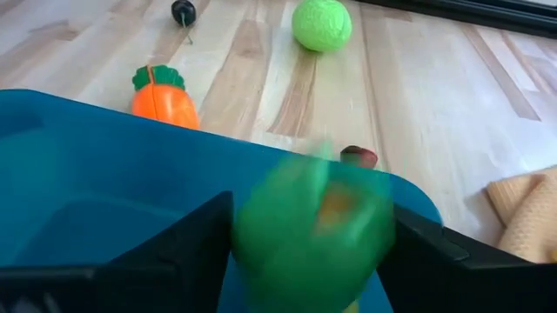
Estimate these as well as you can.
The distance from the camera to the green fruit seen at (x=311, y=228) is 0.073 m.
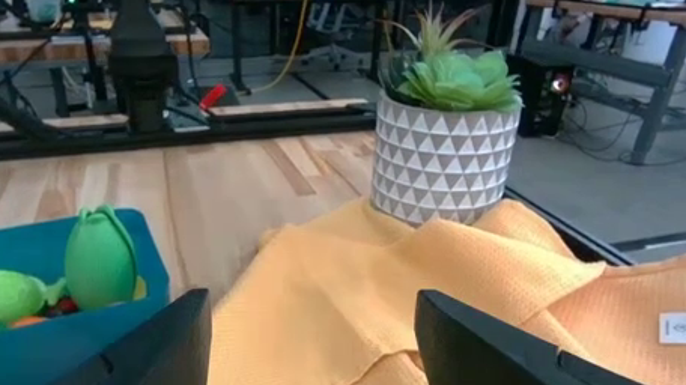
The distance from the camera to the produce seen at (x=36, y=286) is 0.332 m.
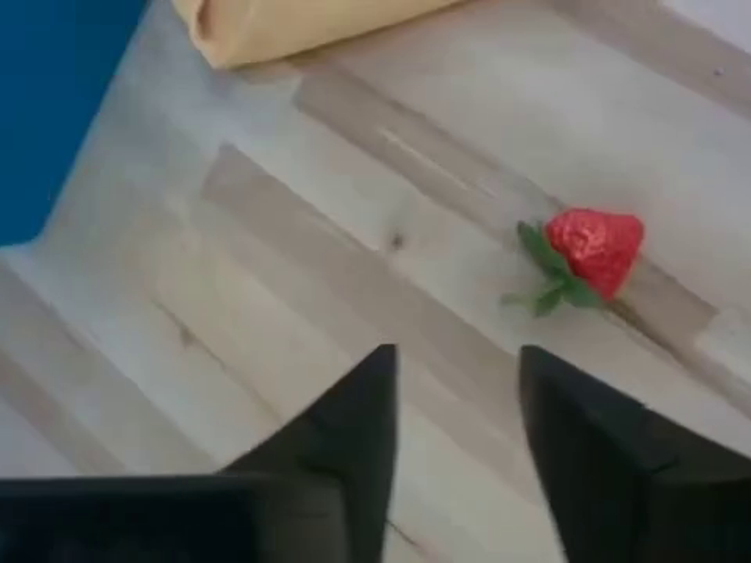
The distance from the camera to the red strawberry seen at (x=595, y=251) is 0.157 m.
